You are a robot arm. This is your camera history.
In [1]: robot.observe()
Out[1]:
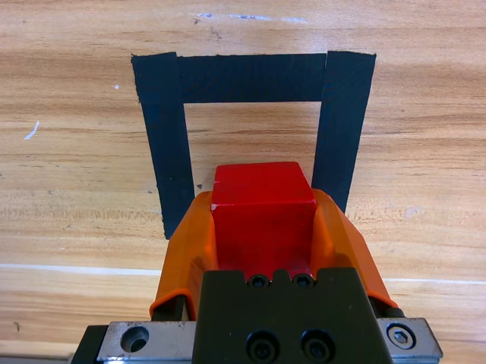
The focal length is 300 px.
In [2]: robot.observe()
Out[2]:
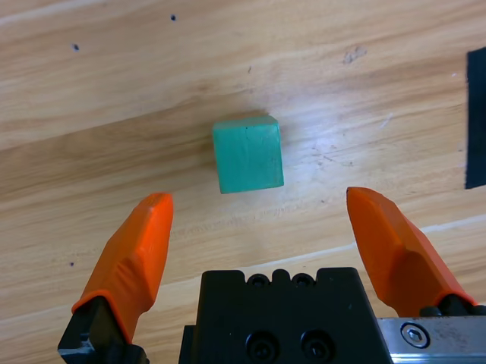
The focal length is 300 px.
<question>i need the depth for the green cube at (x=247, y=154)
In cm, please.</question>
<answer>17.9</answer>
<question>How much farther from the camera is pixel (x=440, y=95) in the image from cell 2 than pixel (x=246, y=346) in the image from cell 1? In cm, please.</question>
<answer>14.9</answer>
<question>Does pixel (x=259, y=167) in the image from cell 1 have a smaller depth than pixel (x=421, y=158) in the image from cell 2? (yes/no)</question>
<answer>yes</answer>
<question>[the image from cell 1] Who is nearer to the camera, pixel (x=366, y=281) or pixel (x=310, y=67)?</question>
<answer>pixel (x=366, y=281)</answer>
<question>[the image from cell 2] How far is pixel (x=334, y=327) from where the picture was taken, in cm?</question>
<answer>6.6</answer>
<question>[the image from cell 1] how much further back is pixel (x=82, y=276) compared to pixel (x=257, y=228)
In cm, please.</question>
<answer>8.4</answer>
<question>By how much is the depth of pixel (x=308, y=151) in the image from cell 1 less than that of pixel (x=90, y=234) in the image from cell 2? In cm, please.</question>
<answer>9.4</answer>
